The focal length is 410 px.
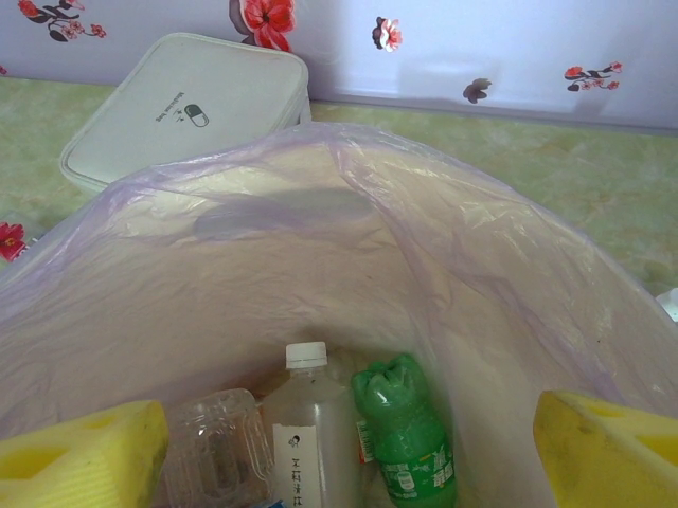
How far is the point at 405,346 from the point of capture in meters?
0.330

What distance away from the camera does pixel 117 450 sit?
76 mm

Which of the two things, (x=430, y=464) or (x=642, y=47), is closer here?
(x=430, y=464)

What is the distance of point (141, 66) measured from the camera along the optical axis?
0.520 metres

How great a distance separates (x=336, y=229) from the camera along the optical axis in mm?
213

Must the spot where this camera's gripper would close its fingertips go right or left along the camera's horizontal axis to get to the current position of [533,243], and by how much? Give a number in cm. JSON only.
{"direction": "right", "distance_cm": 7.0}

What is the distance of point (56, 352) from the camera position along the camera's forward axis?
0.182m

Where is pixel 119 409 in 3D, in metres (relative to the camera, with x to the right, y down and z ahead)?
(-0.047, 0.032, 0.086)

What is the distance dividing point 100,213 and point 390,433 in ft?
0.844

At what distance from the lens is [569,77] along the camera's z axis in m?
0.523

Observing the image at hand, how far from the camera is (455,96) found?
57.9cm

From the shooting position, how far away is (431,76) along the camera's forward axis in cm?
55.7

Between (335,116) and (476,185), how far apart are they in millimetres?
465

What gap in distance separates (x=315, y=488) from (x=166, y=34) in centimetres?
59.4

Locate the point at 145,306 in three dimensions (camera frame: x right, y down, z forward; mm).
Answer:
(-101, 27, 212)

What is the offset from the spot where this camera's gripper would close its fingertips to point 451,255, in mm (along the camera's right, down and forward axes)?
(46, -36, 86)

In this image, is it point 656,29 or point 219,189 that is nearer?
point 219,189

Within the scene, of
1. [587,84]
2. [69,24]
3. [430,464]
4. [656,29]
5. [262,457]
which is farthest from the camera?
[69,24]

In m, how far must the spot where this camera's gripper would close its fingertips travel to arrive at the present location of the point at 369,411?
0.249

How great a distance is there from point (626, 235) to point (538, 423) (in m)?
0.482

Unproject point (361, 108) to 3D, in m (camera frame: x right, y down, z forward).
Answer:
(0.028, -0.210, 0.591)

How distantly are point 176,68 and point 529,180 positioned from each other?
466 mm

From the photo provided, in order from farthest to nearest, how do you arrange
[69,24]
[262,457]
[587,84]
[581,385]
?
[69,24] → [587,84] → [262,457] → [581,385]

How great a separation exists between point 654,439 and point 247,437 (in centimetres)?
24.3

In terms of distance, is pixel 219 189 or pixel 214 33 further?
pixel 214 33

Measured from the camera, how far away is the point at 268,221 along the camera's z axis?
0.202m

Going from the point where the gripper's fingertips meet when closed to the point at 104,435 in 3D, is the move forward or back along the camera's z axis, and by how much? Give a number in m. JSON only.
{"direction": "back", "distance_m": 0.019}
